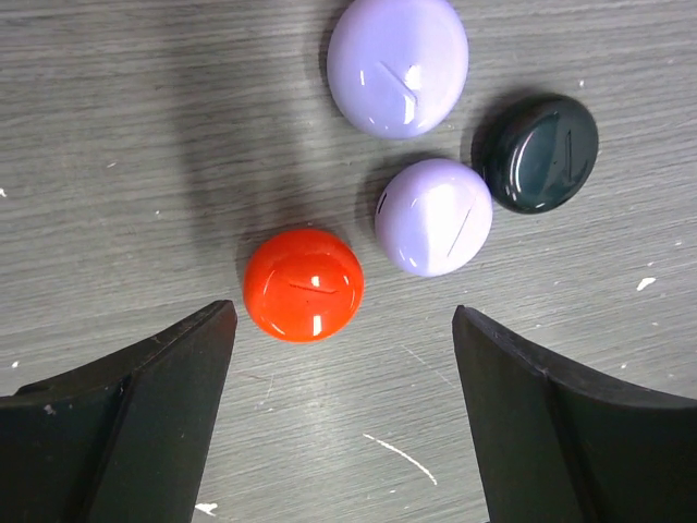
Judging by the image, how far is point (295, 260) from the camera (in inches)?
6.15

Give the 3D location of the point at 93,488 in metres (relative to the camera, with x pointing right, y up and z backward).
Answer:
(-0.041, -0.037, -0.068)

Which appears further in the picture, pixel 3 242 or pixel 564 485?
pixel 3 242

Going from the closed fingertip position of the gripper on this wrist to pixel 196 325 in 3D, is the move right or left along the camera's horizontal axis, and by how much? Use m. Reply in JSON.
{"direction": "left", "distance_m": 0.040}

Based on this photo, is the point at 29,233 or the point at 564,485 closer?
the point at 564,485

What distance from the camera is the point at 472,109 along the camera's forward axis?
171 millimetres

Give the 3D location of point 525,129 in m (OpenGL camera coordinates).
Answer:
(0.067, 0.051, -0.161)

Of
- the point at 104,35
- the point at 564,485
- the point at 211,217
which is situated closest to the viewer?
the point at 564,485

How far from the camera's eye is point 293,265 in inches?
6.15

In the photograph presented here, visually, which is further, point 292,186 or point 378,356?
point 378,356

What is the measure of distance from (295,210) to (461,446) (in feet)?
0.62

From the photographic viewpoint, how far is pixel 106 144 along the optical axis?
14.4 cm

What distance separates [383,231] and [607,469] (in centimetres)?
11.7

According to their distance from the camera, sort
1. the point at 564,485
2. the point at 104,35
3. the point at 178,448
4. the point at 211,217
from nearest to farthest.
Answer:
1. the point at 564,485
2. the point at 178,448
3. the point at 104,35
4. the point at 211,217

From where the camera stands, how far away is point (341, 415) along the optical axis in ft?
0.75

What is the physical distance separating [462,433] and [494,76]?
20.2 centimetres

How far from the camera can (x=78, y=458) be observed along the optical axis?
0.06 meters

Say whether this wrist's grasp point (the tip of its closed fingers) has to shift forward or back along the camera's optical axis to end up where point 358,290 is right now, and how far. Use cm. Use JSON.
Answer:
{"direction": "forward", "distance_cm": 1.9}

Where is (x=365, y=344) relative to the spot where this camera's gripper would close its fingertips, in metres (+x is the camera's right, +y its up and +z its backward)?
(0.010, -0.023, -0.062)

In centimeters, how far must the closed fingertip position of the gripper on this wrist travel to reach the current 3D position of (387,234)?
3.8

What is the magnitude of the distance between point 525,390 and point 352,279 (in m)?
0.09

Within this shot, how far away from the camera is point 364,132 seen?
0.15 meters

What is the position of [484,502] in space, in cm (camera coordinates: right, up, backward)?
(9.7, -17.2, -30.4)

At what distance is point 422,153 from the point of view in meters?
0.17

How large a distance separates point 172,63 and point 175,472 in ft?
0.40

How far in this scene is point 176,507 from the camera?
100mm

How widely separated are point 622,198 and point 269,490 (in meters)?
0.24
